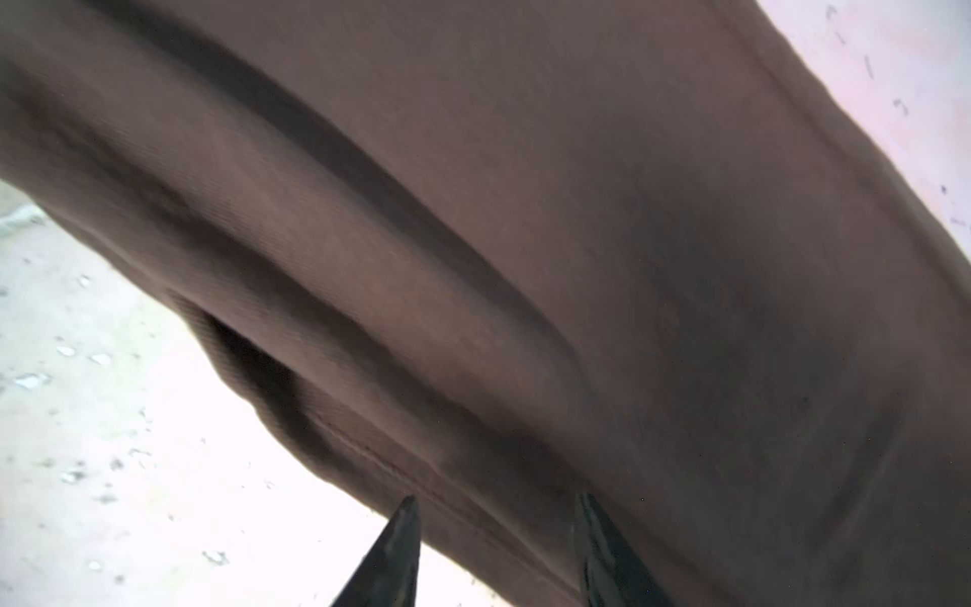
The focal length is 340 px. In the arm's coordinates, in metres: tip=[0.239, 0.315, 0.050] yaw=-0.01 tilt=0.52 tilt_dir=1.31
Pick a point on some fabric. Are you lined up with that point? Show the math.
Fabric: at (541, 251)
Going straight down, the gripper lands at: (476, 470)
Error right in the image ≈ 0.025 m
Error up in the image ≈ 0.073 m
Image right, in the arm's axes = (cos(yaw), sin(yaw)) = (cos(-0.01), sin(-0.01)) = (1.000, -0.010)
Image up, in the arm's axes = (-sin(yaw), cos(yaw)) = (0.010, 1.000)
Move = error right * image right + error up * image up = 0.025 * (1.000, -0.010) + 0.073 * (0.010, 1.000) = (0.026, 0.073) m
New position = tip + move = (0.239, 0.315) + (0.026, 0.073) = (0.265, 0.388) m
Distance to move = sqrt(0.026^2 + 0.073^2) = 0.077 m
Lined up (within 0.02 m)? 0.077 >= 0.02, so no
